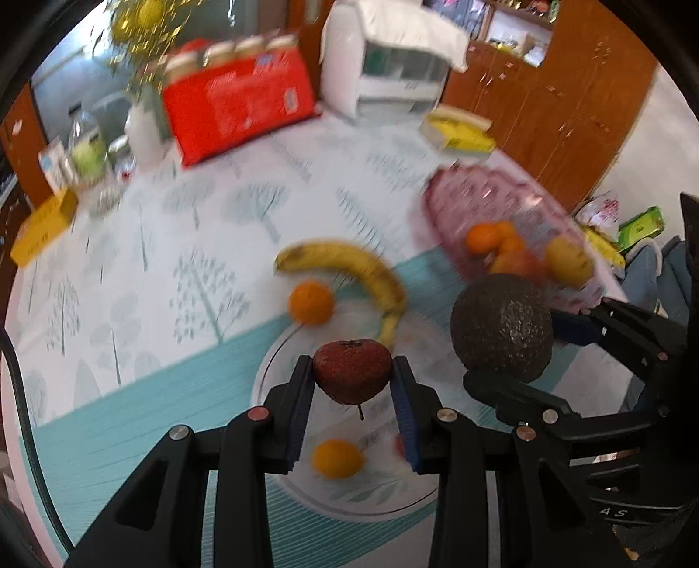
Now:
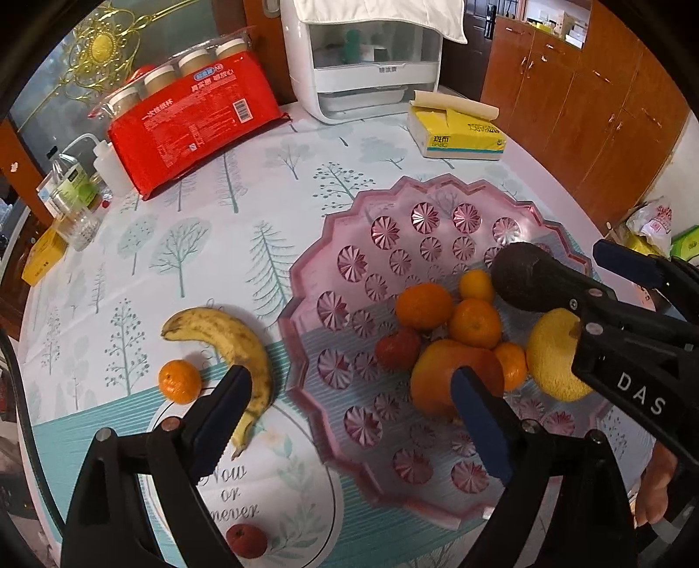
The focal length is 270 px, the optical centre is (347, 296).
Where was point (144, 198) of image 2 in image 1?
[189, 165]
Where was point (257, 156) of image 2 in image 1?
[306, 140]
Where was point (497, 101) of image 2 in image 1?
hidden
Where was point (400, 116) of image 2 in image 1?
[412, 123]
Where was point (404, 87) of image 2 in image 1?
[416, 101]
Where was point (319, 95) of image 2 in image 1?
[359, 98]
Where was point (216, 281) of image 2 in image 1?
[313, 226]
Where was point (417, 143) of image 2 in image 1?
[432, 144]
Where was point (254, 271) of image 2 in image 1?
[348, 220]
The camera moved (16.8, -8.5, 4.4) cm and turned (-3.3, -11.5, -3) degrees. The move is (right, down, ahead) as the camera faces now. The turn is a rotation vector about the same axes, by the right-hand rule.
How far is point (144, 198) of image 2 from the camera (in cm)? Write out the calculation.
Match in image 1: (189, 165)
Lens distortion: too large to triangulate
Depth by eye ≈ 34.0 cm
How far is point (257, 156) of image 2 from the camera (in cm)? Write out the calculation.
Match in image 1: (306, 140)
Lens distortion: too large to triangulate
Depth by eye ≈ 36.7 cm
